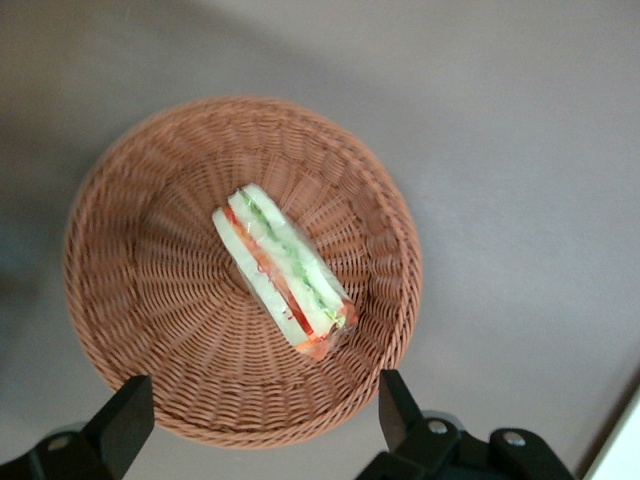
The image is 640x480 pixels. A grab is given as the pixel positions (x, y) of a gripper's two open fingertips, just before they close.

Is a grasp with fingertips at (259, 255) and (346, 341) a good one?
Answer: No

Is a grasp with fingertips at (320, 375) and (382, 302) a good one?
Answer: No

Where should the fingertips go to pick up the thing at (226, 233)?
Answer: [[266, 327], [333, 256]]

